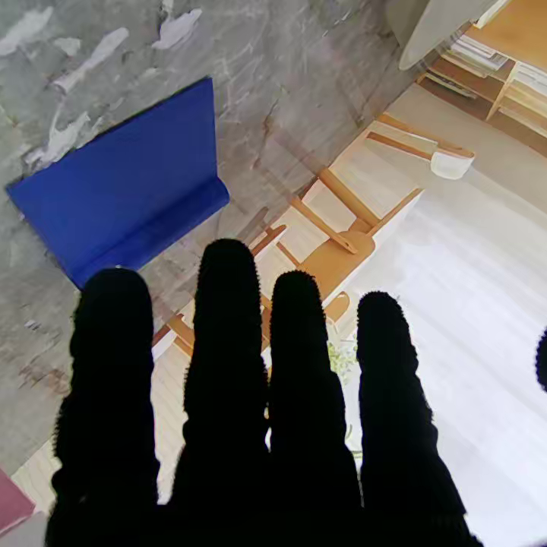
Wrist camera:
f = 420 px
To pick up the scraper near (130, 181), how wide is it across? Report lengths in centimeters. approximately 11 cm
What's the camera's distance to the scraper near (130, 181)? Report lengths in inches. approximately 9 in
